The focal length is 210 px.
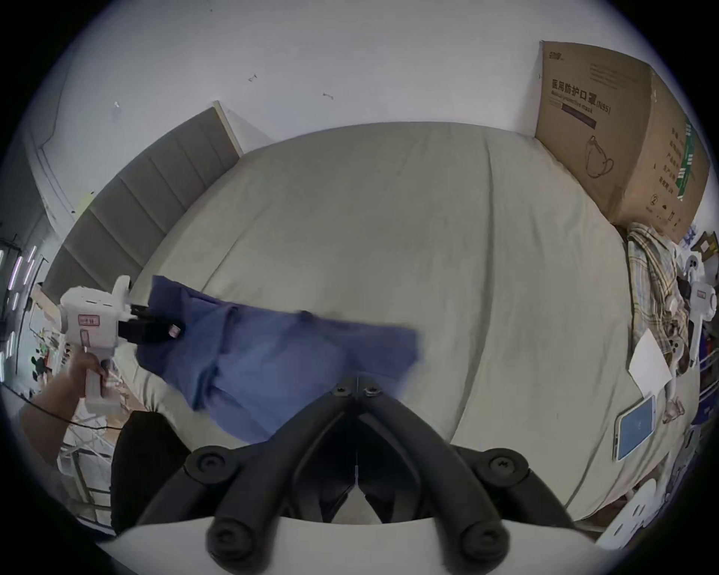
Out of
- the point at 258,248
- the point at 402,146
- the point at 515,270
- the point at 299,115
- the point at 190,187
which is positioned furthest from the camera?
the point at 299,115

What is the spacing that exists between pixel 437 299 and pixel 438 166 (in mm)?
368

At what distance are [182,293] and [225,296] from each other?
8.1 cm

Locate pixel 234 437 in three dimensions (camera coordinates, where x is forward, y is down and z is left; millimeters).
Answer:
(192, 188, 156)

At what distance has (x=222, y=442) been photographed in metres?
0.188

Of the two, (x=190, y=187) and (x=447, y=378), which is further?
(x=190, y=187)

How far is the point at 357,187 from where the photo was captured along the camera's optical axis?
0.431m

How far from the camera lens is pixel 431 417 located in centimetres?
18.5

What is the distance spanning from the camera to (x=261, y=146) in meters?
0.912

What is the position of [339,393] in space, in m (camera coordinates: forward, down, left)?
(0.087, 0.047, 0.009)

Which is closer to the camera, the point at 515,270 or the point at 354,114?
the point at 515,270

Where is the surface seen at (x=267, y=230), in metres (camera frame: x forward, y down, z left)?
(0.407, -0.119, 0.193)

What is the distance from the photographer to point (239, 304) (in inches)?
12.22

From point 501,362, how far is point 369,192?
382 millimetres

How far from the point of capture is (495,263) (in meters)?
0.267

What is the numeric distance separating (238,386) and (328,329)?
130mm

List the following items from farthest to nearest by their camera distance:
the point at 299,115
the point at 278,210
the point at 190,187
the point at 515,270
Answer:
the point at 299,115, the point at 190,187, the point at 278,210, the point at 515,270

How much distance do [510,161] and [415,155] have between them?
27.7 centimetres

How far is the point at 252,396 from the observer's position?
0.196 m

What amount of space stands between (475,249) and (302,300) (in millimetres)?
266

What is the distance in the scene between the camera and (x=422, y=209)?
354 millimetres

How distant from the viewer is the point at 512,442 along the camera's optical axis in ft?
0.476

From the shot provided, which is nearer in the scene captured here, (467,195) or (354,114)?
(467,195)
